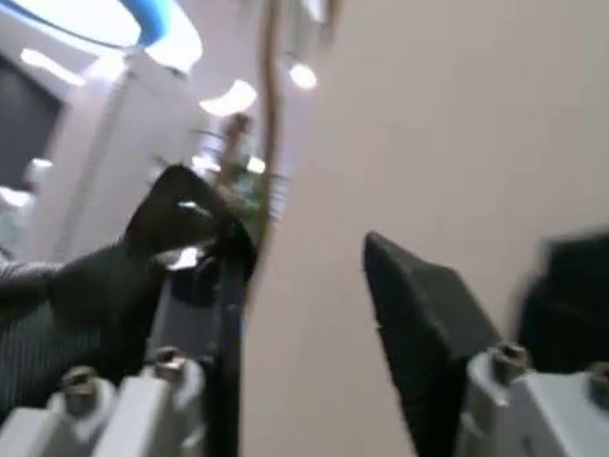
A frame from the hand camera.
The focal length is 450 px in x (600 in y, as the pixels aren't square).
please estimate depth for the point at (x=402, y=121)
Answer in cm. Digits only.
70.1
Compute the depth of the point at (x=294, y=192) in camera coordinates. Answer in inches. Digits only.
31.6
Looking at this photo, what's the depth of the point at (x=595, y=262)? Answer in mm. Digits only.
428
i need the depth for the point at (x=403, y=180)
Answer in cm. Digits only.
66.0
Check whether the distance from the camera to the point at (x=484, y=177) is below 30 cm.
no
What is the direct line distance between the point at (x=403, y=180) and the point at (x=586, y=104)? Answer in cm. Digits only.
21.5
